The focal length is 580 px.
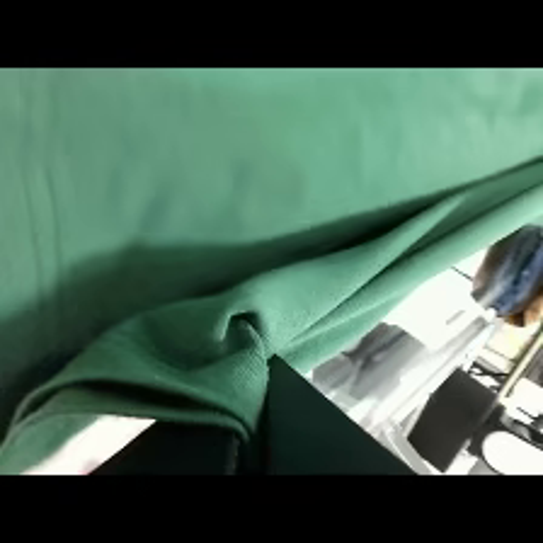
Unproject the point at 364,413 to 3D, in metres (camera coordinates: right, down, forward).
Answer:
(0.124, 0.148, 0.649)

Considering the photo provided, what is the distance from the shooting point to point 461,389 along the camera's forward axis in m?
0.794

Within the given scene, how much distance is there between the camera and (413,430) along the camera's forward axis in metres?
0.836

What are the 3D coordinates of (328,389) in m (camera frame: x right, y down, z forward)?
(0.071, 0.102, 0.549)

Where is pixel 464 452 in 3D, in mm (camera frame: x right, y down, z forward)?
(293, 238, 808)

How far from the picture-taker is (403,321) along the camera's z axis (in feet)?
2.089

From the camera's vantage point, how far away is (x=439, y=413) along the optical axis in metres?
0.797

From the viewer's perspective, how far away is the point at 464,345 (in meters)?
0.862

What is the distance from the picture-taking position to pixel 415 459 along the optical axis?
2.204ft

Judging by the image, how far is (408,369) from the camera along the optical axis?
68.2cm

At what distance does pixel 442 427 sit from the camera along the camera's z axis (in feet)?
2.619

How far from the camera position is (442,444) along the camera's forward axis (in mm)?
805

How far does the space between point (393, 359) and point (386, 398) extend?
0.067 metres
